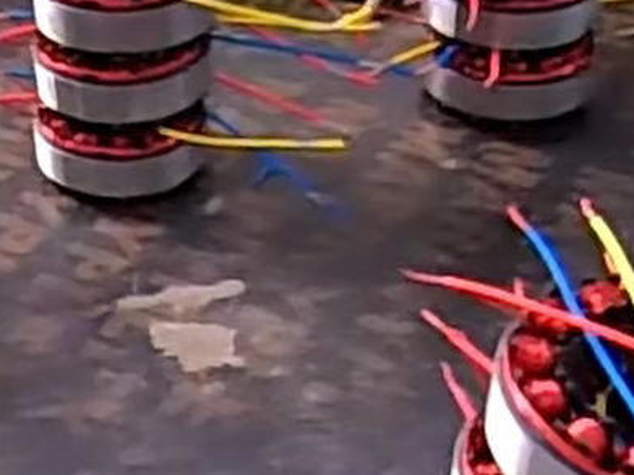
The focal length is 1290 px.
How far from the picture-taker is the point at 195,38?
1.976 feet

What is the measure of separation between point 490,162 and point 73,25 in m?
0.222

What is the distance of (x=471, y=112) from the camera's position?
0.696 m

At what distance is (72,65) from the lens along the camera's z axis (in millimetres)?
591

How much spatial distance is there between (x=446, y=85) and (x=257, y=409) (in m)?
0.239

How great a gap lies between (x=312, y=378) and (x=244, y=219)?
0.363 ft

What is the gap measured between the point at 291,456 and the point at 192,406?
0.152ft

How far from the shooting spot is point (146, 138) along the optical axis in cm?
61.6

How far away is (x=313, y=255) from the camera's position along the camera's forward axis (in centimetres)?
60.3

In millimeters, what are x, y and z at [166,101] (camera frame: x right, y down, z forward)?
(-72, -66, 618)

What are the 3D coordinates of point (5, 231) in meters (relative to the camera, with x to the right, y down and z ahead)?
(-0.149, -0.003, 0.610)

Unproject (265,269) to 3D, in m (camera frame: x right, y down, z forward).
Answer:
(-0.024, 0.015, 0.595)

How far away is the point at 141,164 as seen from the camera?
0.623 meters

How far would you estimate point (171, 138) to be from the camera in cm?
61.6

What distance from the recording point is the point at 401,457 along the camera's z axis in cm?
50.5

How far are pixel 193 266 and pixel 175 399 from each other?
86 mm

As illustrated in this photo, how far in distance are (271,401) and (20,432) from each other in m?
0.102

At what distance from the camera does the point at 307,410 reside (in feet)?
1.732
